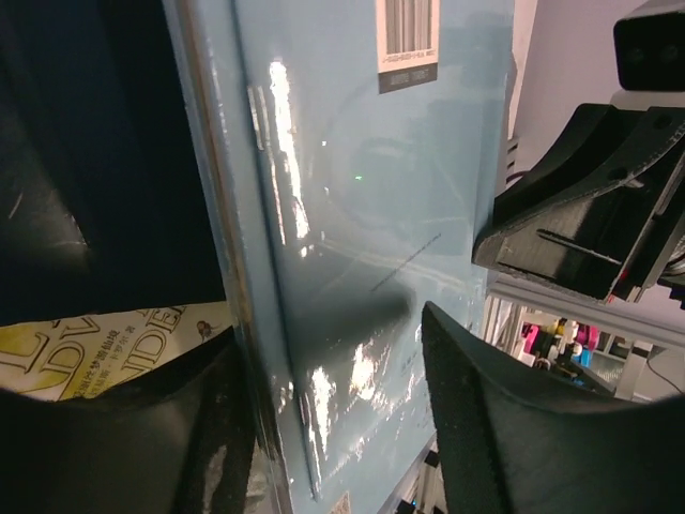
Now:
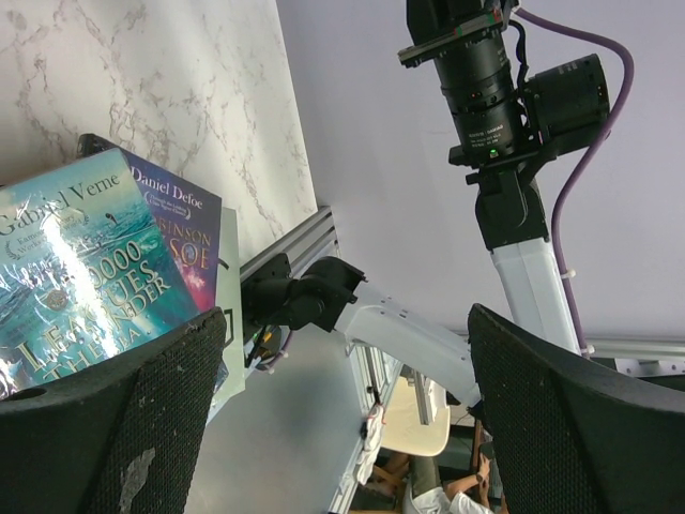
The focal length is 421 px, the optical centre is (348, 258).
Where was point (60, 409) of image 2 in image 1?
on the gripper
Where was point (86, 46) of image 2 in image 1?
out of view
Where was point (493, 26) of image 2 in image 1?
moved
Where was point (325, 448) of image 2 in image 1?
hidden
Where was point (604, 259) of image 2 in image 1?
out of view
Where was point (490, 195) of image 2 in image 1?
moved
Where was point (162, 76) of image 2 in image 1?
out of view
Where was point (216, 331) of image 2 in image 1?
on the gripper
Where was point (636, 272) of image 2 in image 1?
out of view
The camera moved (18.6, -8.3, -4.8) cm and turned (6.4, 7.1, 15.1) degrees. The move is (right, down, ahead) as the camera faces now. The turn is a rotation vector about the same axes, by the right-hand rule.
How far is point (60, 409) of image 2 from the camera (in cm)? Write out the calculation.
Match in image 1: it moves with the camera, so can't triangulate
Depth ~ 6.4 cm
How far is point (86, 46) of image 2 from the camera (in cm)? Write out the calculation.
Match in image 1: out of view, so can't triangulate
Depth ~ 36.4 cm
